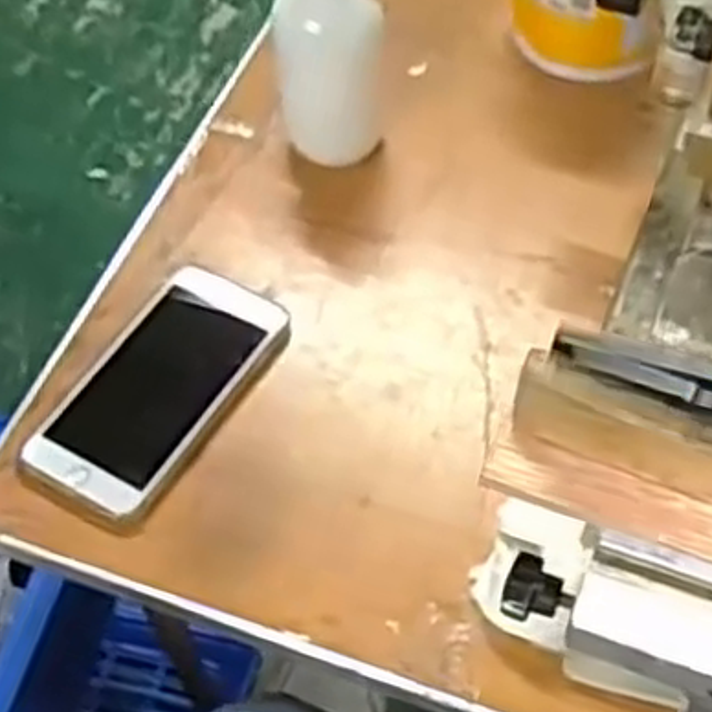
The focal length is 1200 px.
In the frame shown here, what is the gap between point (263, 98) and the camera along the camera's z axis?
81.2cm

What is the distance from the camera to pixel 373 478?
647 millimetres

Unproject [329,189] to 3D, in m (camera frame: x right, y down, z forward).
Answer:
(-0.016, -0.104, 0.779)

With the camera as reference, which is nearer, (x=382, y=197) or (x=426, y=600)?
(x=426, y=600)

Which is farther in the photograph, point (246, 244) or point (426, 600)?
point (246, 244)

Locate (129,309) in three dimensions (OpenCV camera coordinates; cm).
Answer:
(-12.9, -2.6, 70.2)

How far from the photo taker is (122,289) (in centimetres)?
71.2

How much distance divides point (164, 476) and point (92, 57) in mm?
1357

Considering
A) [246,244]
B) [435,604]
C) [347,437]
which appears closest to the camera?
[435,604]

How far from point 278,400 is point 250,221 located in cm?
14.0

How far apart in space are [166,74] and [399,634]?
1386mm

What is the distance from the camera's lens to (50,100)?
182.4 cm

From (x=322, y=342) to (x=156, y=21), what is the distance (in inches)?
52.41

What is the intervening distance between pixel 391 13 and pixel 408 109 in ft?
0.235

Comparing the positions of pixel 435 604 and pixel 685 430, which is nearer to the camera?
pixel 685 430

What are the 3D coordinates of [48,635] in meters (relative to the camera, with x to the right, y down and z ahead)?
(-0.183, 0.168, 0.714)

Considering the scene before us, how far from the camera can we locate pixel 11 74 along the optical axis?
73.67 inches

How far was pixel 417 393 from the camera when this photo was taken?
67.9 cm

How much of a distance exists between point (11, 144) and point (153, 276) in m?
1.155

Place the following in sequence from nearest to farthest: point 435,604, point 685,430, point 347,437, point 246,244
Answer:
point 685,430, point 435,604, point 347,437, point 246,244

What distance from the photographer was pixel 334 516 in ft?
2.085

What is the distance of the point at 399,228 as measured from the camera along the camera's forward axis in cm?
76.3

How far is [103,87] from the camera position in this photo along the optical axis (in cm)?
181.9
